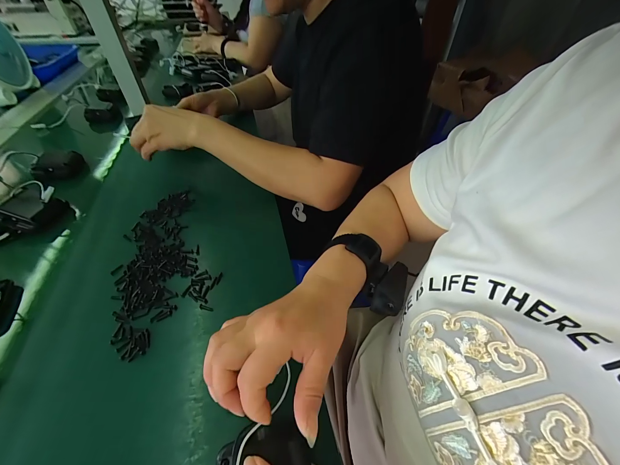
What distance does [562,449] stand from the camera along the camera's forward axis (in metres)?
0.135

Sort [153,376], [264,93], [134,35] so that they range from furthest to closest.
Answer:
[134,35]
[264,93]
[153,376]

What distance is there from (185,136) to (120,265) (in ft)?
0.689

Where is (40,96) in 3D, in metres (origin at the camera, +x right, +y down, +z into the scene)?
(-0.858, -0.434, 0.833)

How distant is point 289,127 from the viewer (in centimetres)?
131.7

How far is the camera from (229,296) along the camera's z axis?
323mm

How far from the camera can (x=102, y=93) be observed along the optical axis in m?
0.771

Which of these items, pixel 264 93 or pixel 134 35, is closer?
pixel 264 93

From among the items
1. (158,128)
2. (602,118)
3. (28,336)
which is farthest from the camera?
(158,128)

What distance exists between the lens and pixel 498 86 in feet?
4.844

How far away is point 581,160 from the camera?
0.157 metres

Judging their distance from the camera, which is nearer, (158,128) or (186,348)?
(186,348)

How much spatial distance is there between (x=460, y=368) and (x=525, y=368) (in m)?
0.037

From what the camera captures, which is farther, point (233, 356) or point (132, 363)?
point (132, 363)

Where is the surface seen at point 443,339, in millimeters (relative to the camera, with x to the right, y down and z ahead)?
(98, 79, 192)

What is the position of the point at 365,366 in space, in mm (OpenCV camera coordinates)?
(77, 188, 364)

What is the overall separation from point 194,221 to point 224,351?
25.9 cm

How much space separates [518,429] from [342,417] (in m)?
0.291

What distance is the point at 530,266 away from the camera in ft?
0.517

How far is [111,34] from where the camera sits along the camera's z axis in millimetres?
550

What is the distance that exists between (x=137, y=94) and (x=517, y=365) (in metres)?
0.844

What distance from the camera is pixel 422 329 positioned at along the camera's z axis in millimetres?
210

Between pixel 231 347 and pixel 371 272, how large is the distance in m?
0.154
